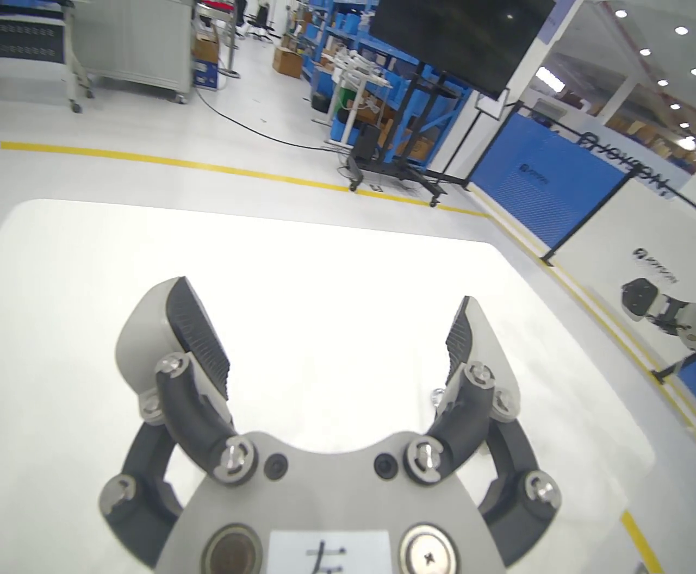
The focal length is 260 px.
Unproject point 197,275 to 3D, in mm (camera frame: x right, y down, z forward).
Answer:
(-183, -16, 334)

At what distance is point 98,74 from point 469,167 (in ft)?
13.481

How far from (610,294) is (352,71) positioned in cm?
340.3

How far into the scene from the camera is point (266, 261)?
0.393 meters

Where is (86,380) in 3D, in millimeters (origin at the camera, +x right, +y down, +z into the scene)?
(-228, 84, 221)

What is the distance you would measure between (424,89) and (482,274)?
235.0 centimetres

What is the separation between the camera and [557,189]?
2.622 m

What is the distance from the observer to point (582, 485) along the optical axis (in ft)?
1.085

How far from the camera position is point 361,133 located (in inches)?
88.41

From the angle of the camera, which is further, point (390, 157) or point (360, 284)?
point (390, 157)

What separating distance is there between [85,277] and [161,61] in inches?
115.53

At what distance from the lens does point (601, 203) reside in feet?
7.568

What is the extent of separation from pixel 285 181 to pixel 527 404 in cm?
200.6

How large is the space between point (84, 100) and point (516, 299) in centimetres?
301.4

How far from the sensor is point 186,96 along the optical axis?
96.12 inches

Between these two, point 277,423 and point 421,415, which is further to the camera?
point 421,415

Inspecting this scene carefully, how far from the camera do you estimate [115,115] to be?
178.2cm

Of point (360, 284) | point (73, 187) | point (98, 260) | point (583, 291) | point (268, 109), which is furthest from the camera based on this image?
point (268, 109)

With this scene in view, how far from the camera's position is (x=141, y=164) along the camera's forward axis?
1538 millimetres

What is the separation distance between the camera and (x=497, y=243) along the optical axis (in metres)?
2.653

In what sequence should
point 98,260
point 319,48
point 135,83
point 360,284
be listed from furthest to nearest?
point 319,48, point 135,83, point 360,284, point 98,260

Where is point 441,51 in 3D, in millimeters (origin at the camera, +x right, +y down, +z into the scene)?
(750, -1713, 1777)
